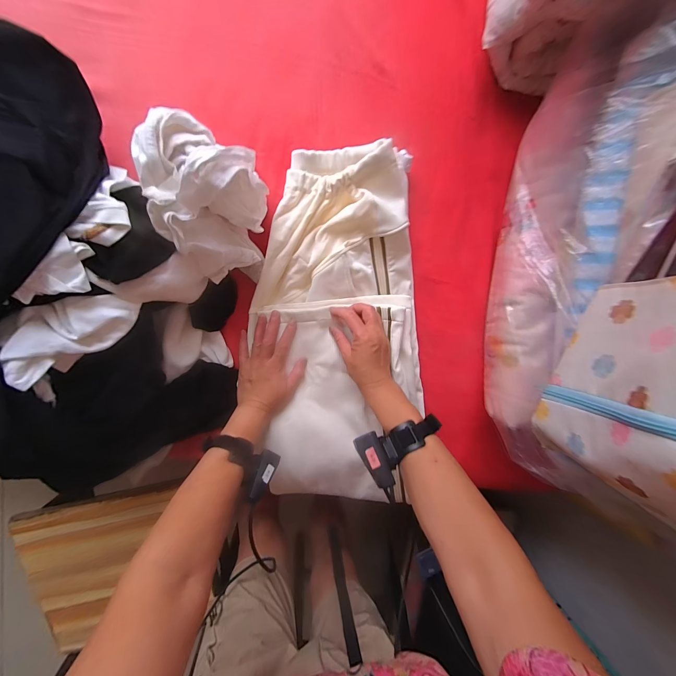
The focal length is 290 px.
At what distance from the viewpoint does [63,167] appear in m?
0.301

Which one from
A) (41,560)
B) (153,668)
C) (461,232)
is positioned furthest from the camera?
(41,560)

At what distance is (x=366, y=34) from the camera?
43.2cm

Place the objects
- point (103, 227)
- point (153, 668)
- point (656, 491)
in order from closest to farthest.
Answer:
point (153, 668)
point (656, 491)
point (103, 227)

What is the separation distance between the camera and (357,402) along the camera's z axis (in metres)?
0.490

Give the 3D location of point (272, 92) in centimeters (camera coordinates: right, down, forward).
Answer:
(-10.1, -37.4, 44.4)

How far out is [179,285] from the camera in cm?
38.0

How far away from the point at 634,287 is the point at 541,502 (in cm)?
81.6

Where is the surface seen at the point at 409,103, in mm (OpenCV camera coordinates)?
(113, -370, 458)

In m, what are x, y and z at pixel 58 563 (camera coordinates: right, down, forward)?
(-0.632, 0.508, 0.657)

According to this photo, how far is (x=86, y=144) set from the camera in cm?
32.7

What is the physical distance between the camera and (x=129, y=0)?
1.336 feet

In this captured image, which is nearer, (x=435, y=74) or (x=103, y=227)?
(x=103, y=227)

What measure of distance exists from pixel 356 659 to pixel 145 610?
317mm

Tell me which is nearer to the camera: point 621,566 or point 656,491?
point 656,491

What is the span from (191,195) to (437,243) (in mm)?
389

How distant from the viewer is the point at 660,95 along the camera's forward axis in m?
0.298

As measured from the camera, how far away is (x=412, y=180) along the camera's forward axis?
49.0cm

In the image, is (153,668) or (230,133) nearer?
(153,668)

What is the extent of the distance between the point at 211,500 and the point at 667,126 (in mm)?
622

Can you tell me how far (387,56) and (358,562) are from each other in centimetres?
141.1

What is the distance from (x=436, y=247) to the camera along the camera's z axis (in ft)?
1.695

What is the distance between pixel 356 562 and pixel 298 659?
73.7 centimetres
